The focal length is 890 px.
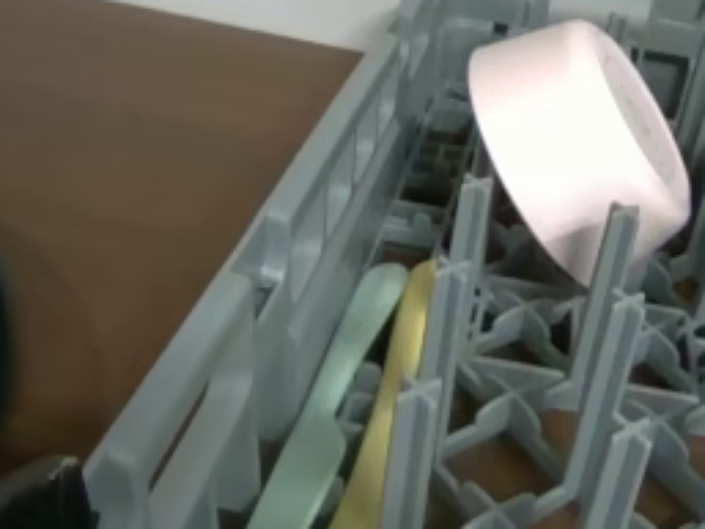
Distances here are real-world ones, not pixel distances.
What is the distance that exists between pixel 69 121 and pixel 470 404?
0.986 ft

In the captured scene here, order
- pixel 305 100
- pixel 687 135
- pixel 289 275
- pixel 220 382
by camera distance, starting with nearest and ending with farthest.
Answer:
pixel 220 382, pixel 289 275, pixel 687 135, pixel 305 100

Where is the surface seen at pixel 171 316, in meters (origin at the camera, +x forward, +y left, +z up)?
(0.391, 0.073, -0.021)

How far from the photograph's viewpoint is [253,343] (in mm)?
256

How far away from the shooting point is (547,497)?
0.294 meters

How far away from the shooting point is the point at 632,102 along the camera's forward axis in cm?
36.0

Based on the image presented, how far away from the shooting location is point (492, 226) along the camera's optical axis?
392 mm

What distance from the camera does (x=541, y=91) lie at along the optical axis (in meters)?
0.346

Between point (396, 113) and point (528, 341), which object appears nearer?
point (528, 341)

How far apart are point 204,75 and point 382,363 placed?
315mm

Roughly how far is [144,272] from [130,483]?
22.9 cm

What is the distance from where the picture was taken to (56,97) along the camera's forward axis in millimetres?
547

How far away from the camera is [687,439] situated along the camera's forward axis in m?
0.330

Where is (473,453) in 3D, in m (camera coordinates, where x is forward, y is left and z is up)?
(0.320, -0.044, -0.067)

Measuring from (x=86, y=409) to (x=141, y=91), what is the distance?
269mm

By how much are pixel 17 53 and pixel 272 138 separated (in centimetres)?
18.7

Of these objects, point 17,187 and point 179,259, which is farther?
point 17,187

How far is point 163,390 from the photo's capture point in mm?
209

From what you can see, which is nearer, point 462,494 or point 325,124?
point 462,494

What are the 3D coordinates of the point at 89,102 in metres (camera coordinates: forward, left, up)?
(0.543, 0.150, 0.095)

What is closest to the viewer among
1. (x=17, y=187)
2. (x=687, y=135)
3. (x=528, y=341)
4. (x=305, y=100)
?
(x=528, y=341)

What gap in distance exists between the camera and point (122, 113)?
0.537 metres

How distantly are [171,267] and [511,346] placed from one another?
0.157 m
